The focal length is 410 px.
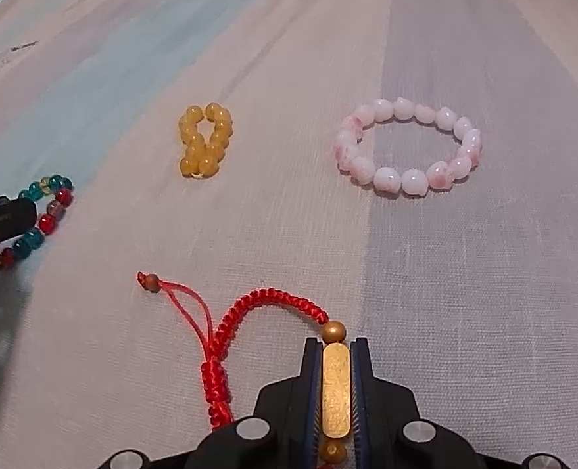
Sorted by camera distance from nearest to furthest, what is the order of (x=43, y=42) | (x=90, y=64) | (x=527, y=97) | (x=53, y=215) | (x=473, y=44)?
(x=53, y=215) < (x=527, y=97) < (x=473, y=44) < (x=90, y=64) < (x=43, y=42)

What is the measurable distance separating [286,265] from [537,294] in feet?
0.321

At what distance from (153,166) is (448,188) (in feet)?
0.481

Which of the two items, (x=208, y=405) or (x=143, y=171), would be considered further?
(x=143, y=171)

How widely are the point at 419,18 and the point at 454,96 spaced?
5.74 inches

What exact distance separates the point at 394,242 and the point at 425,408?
0.066 meters

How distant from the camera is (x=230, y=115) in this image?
0.220 m

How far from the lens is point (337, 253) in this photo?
155 mm

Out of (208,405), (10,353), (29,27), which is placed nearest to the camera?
(208,405)

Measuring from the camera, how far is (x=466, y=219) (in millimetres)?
157

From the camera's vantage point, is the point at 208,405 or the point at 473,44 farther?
the point at 473,44

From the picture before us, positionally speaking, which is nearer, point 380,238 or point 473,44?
point 380,238

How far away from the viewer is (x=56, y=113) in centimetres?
27.0

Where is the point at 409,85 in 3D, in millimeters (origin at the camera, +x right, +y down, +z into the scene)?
(72, -93, 230)

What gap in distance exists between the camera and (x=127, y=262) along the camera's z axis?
6.49 inches

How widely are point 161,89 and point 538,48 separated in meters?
0.300

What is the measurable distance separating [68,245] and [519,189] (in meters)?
0.215

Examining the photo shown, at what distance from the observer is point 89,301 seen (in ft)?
0.508

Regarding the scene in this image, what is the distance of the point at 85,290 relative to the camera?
15.9cm

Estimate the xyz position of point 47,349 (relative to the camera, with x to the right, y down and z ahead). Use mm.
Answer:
(-103, 46, 143)

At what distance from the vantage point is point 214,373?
126 mm

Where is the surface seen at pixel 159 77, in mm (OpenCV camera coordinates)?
(-99, -116, 277)

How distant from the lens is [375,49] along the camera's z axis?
0.880 ft
